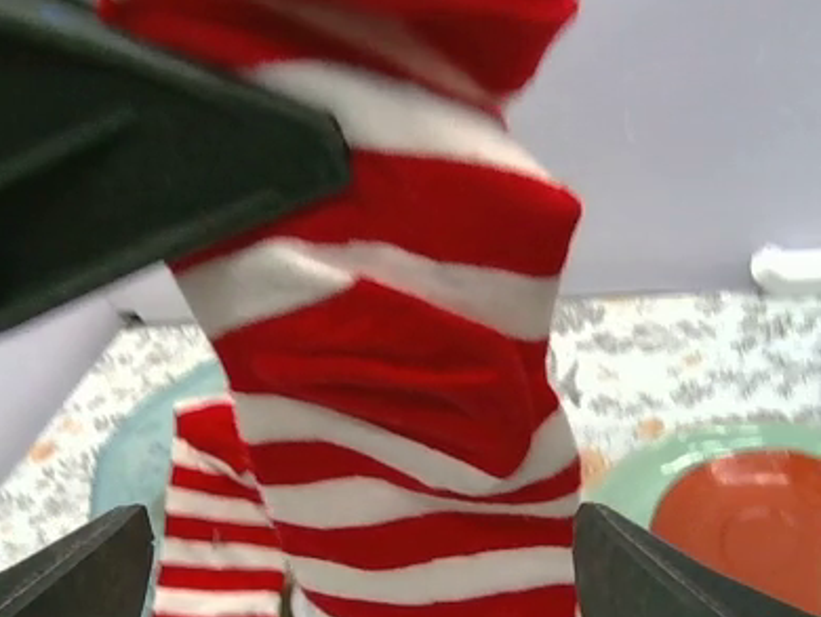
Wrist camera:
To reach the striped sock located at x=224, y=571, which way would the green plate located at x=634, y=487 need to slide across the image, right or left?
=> left
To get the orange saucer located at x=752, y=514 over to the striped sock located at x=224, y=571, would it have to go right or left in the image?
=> left
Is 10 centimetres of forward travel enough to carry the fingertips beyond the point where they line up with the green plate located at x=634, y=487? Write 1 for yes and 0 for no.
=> 0
